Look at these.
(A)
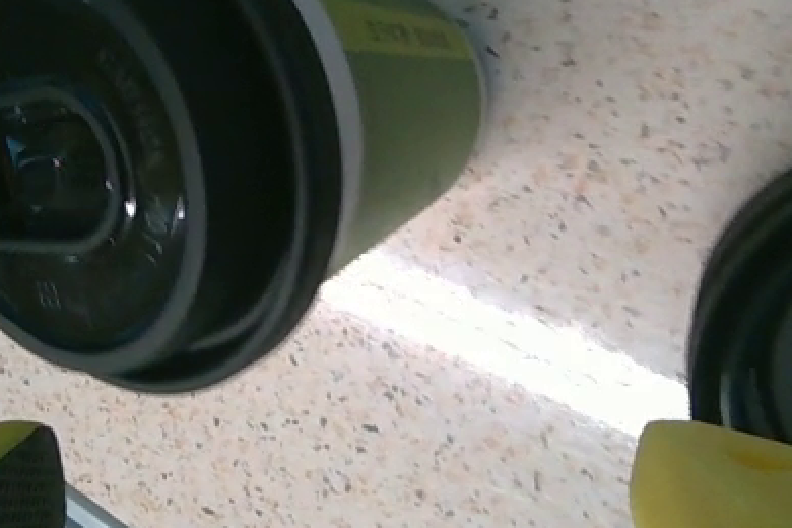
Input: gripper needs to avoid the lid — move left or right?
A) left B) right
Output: B) right
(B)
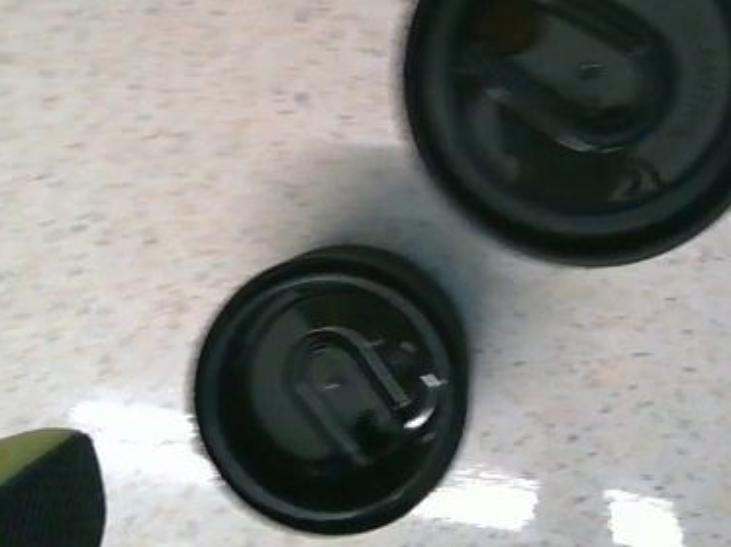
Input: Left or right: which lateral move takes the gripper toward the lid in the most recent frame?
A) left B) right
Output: B) right
